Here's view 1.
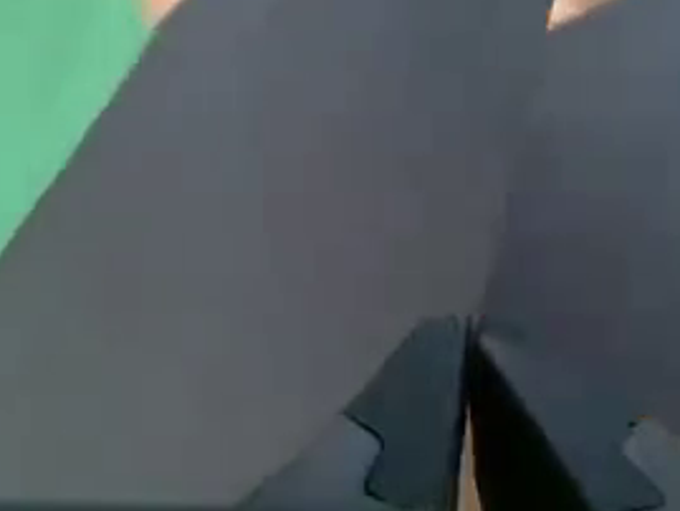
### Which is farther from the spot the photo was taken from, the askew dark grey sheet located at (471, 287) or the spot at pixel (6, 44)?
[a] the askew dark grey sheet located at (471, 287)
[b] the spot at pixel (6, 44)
b

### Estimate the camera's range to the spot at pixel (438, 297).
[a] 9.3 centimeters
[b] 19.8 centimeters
b

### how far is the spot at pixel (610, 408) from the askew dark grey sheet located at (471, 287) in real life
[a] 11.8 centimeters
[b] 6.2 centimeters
a

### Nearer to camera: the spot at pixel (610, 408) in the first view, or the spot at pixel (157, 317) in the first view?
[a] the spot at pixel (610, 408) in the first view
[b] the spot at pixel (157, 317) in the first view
a

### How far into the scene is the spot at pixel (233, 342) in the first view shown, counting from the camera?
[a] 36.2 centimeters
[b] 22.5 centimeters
b

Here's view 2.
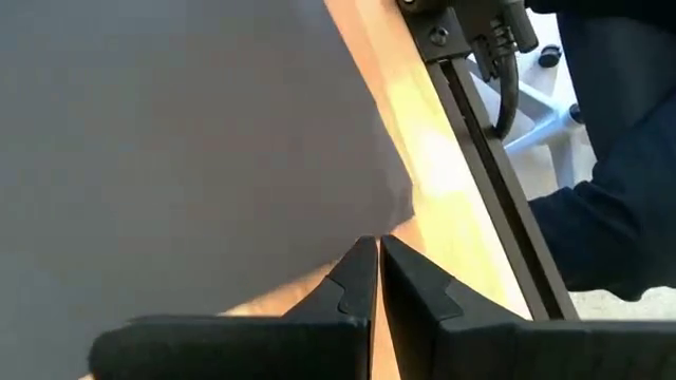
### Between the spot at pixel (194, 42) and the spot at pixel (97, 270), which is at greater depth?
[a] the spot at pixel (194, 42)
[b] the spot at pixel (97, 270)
a

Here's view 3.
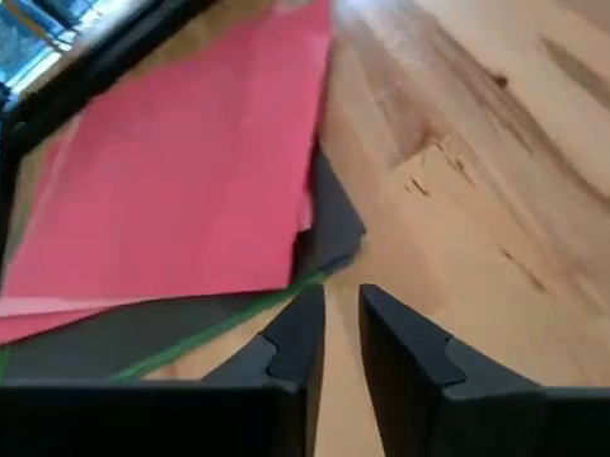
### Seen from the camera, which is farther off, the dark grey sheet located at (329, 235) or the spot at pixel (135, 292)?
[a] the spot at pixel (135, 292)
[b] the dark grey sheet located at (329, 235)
a

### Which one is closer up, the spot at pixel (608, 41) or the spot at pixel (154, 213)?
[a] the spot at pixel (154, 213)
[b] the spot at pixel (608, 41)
b

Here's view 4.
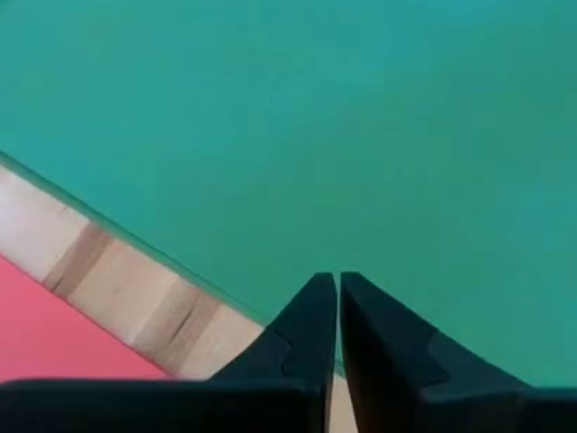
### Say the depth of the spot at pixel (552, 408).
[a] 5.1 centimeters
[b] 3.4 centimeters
b

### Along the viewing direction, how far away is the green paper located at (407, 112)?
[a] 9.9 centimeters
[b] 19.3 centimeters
b

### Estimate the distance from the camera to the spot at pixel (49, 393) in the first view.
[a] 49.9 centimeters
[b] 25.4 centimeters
b

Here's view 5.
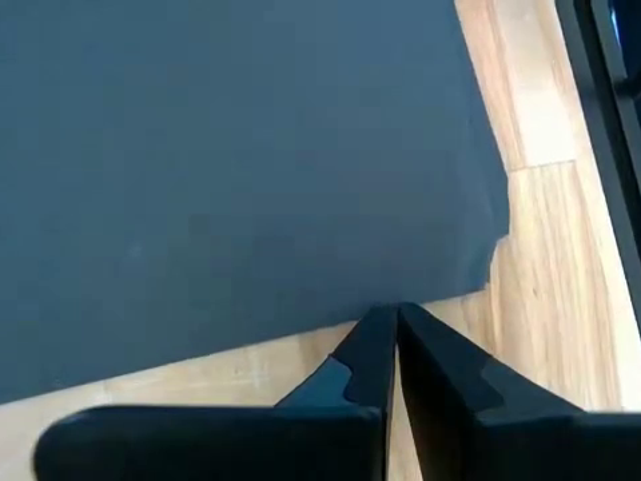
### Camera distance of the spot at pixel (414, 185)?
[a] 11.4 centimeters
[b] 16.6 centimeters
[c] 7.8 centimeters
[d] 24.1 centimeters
a

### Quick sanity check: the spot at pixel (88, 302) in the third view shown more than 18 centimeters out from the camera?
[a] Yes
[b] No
a

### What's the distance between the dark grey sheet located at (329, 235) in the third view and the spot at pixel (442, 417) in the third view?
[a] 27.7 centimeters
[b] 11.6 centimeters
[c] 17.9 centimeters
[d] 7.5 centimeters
c

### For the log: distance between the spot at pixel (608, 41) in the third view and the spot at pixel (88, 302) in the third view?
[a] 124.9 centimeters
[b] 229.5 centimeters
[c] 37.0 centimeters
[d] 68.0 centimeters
c

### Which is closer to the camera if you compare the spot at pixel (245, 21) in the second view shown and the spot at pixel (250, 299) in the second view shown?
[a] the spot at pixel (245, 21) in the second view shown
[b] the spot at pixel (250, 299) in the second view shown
b

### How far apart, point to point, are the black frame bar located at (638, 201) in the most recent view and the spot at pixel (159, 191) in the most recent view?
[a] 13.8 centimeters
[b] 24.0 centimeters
a

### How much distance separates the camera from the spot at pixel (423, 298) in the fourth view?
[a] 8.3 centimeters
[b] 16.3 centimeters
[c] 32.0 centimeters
b

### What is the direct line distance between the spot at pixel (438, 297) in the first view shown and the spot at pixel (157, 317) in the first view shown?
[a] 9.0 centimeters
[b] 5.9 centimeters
a

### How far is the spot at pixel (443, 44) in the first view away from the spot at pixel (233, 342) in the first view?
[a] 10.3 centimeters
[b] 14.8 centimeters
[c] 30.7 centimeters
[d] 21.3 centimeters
a

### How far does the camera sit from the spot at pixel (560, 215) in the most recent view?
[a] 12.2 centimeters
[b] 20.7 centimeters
a

